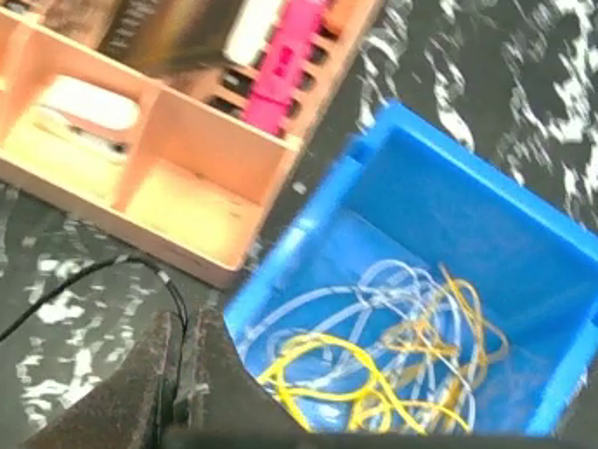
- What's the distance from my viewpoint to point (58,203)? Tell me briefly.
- The camera is 45.3cm from point (58,203).
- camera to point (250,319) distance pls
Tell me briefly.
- Looks like 34.9cm.
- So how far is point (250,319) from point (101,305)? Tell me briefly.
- The distance is about 13.6cm.
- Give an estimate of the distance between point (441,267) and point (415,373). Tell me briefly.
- My estimate is 6.7cm.
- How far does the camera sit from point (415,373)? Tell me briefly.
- It's about 45.3cm away.
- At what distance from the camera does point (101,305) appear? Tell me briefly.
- I'd estimate 44.5cm.
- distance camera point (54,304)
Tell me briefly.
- Estimated at 44.0cm.
